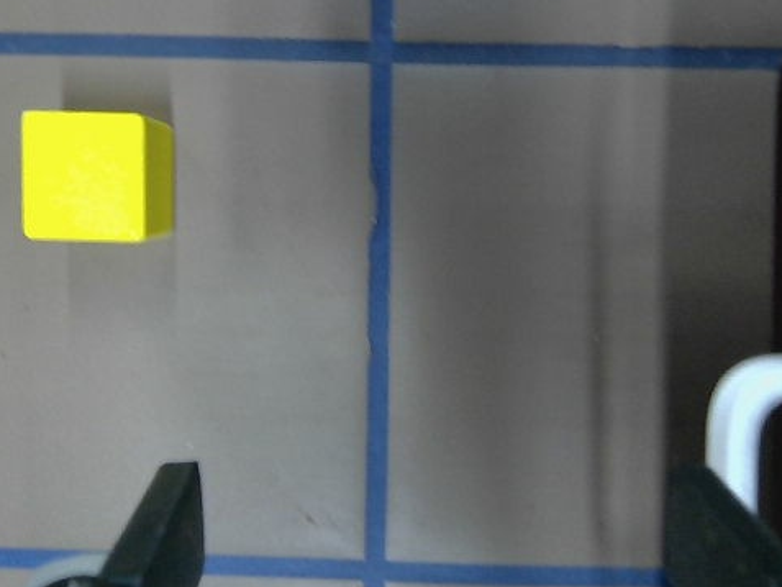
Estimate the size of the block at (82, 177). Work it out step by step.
Real span ≈ 6.4 cm
Endpoints: (23, 177), (172, 177)
Apparent span = 172 − 23 = 149 px
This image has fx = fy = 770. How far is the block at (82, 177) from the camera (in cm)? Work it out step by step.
Depth = focal length × real span ÷ apparent span = 770 × 6.4 ÷ 149 = 33.1 cm
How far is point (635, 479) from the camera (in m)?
0.368
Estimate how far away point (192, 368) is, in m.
0.366
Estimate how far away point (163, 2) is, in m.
0.351
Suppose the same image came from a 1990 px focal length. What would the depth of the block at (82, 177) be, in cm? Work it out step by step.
Depth = focal length × real span ÷ apparent span = 1990 × 6.4 ÷ 149 = 85.5 cm
